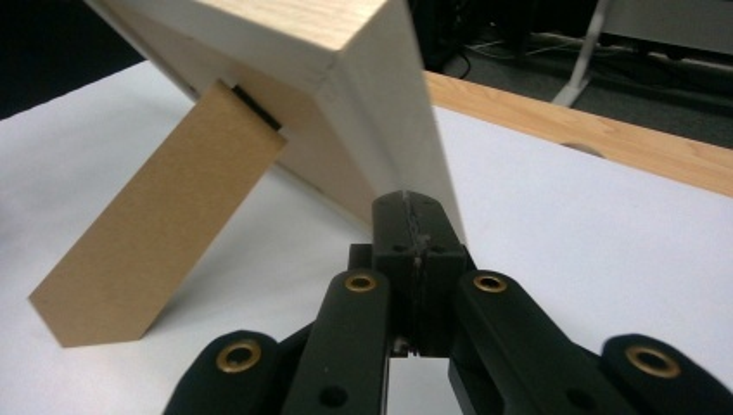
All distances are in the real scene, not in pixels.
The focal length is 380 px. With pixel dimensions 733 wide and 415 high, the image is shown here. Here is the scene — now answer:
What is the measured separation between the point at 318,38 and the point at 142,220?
0.538 feet

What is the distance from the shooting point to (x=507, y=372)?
0.05m

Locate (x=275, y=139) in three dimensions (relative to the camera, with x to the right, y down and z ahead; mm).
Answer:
(-43, -33, 181)

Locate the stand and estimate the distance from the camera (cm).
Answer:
(156, 234), 19.7 cm

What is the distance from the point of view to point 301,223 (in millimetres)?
289

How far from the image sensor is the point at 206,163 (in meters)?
0.18

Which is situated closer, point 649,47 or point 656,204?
point 656,204

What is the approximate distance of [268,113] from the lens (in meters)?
0.17

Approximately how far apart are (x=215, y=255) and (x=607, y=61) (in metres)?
1.90

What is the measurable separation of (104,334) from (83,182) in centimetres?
18.2

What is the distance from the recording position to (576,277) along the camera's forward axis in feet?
0.79

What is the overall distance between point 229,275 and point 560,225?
240 millimetres

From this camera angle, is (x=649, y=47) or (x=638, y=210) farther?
(x=649, y=47)

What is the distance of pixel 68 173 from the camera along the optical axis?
0.35 meters

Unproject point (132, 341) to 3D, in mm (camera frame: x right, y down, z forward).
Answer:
(-143, 83, 228)

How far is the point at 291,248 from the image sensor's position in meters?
0.27

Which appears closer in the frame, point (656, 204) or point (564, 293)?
point (564, 293)

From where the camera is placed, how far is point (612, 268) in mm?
245
